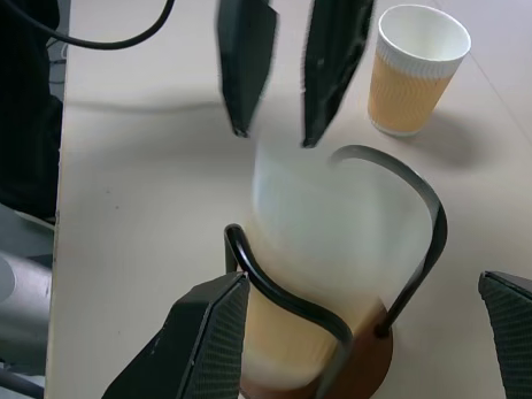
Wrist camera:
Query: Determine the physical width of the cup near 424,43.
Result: 61 millimetres
